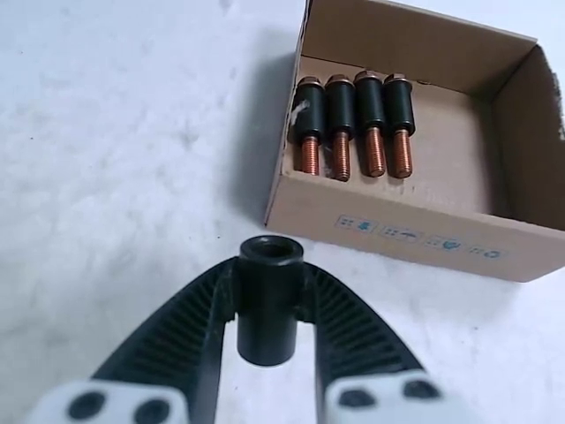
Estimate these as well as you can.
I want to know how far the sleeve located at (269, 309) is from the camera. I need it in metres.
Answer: about 0.124 m
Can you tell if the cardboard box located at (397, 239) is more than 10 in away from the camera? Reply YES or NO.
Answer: NO
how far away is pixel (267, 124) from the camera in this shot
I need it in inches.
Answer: about 9.8 in
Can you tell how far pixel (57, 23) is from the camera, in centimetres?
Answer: about 26.4 cm
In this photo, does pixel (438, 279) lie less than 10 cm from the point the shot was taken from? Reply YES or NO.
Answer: NO
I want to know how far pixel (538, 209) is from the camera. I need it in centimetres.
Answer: about 22.6 cm
